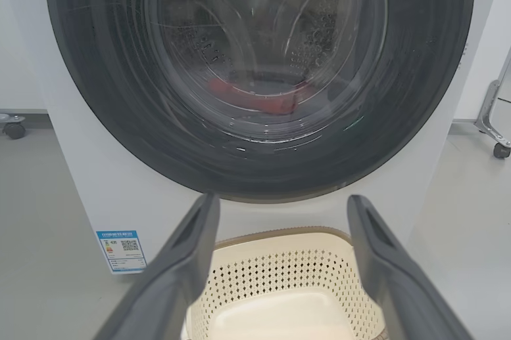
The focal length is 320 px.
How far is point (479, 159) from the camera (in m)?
1.064
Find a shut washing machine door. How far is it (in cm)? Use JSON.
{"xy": [259, 44], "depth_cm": 45.4}
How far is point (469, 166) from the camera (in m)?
1.023
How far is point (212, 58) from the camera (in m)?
0.456
